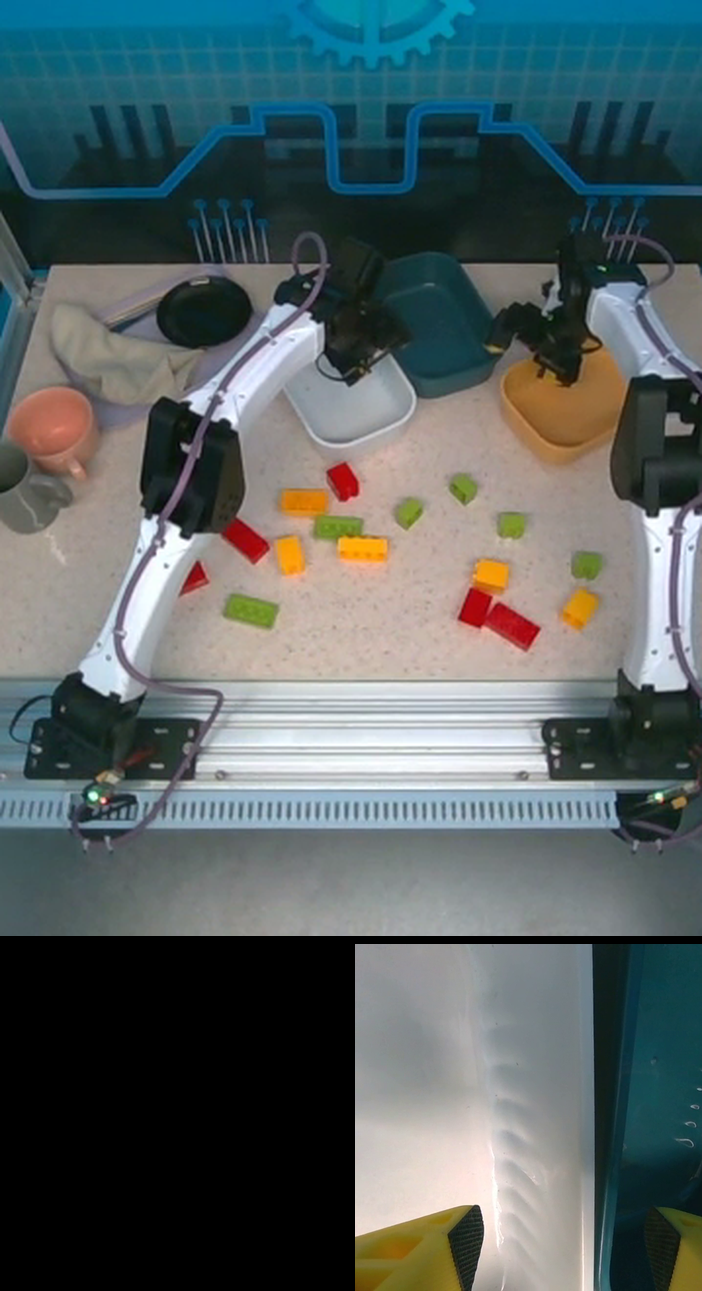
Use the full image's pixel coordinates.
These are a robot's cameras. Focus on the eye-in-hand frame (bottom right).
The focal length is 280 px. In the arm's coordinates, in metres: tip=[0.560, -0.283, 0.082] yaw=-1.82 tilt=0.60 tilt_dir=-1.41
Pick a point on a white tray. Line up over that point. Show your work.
White tray: pixel (416, 1089)
Where the gripper would land: (513, 1170)
Gap right in the image ≈ -0.035 m
Gap up in the image ≈ 0.040 m
Image right, in the arm's axes = (cos(yaw), sin(yaw)) = (cos(-1.82), sin(-1.82)) = (-0.247, -0.969)
Image up, in the arm's axes = (-sin(yaw), cos(yaw)) = (0.969, -0.247)
Move = gap right × image right + gap up × image up = -0.035 × (-0.247, -0.969) + 0.040 × (0.969, -0.247) = (0.047, 0.024) m
New position = tip + move = (0.560, -0.283) + (0.047, 0.024) = (0.607, -0.259) m
Distance to move = √(0.047² + 0.024²) = 0.053 m
Lined up before the move (within 0.02 m)? 0.053 ≥ 0.02, so no
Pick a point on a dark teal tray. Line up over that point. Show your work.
Dark teal tray: pixel (676, 1053)
Where the gripper would land: (513, 1170)
Gap right in the image ≈ 0.122 m
Gap up in the image ≈ 0.053 m
Image right, in the arm's axes = (cos(yaw), sin(yaw)) = (cos(-1.82), sin(-1.82)) = (-0.247, -0.969)
Image up, in the arm's axes = (-sin(yaw), cos(yaw)) = (0.969, -0.247)
Move = gap right × image right + gap up × image up = 0.122 × (-0.247, -0.969) + 0.053 × (0.969, -0.247) = (0.021, -0.131) m
New position = tip + move = (0.560, -0.283) + (0.021, -0.131) = (0.581, -0.414) m
Distance to move = √(0.021² + (-0.131)²) = 0.133 m
Lined up before the move (within 0.02 m)? 0.133 ≥ 0.02, so no
